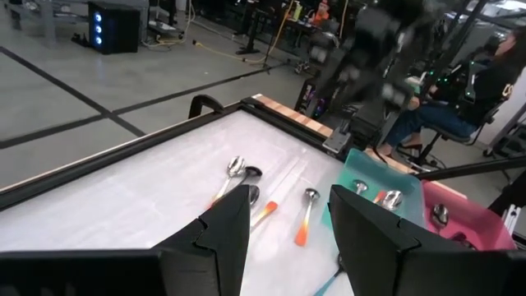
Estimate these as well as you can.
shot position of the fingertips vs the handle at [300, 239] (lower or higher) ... higher
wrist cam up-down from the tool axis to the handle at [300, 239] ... 24.8 cm down
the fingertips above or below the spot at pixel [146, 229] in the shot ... above
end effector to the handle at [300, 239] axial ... 28.5 cm
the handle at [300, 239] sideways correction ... 4.9 cm right
